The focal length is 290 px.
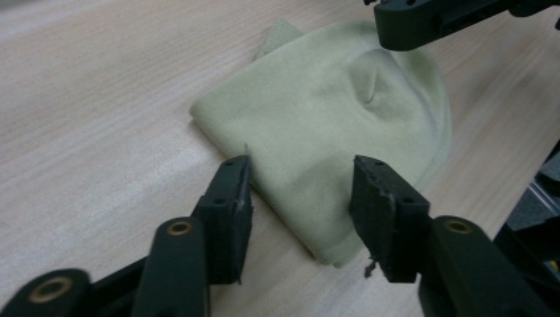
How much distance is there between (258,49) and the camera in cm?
13.8

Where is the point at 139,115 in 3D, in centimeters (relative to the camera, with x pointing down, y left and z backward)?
(-1.7, 5.5, -11.2)

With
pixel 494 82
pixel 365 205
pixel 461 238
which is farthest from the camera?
pixel 494 82

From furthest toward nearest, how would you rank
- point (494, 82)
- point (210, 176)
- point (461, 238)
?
point (494, 82) > point (210, 176) > point (461, 238)

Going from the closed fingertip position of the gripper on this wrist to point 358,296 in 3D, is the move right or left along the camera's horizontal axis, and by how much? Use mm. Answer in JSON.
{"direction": "right", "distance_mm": 21}

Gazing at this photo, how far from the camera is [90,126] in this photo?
10.5cm

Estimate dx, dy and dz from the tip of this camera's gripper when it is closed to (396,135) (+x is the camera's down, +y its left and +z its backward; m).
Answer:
(-0.017, -0.039, -0.006)

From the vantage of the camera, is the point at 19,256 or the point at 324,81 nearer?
the point at 19,256

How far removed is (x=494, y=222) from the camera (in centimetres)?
14.3

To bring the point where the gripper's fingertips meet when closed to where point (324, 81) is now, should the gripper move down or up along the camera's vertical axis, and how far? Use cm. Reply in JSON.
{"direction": "up", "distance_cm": 3.9}

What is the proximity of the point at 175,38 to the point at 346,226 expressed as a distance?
4.23 inches

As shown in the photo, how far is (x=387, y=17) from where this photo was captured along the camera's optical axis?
11.4 centimetres

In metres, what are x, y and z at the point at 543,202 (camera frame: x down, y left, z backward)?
(0.194, -1.161, -1.255)

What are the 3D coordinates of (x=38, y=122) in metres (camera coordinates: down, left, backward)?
(-0.013, 0.086, -0.101)

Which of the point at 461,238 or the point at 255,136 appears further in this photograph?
the point at 255,136

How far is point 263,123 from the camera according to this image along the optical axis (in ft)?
0.336

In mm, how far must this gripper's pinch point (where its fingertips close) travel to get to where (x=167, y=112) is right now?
61

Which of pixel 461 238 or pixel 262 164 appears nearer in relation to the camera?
pixel 461 238

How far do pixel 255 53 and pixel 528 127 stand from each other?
0.172m

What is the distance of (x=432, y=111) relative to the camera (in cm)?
13.8

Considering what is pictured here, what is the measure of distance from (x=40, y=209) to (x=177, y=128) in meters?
0.052

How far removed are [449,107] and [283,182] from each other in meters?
0.111

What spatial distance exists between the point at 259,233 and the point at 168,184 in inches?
1.53

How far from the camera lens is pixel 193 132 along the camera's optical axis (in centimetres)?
11.4

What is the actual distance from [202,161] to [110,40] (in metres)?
0.065

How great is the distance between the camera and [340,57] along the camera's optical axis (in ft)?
0.410

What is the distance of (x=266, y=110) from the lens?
104 millimetres
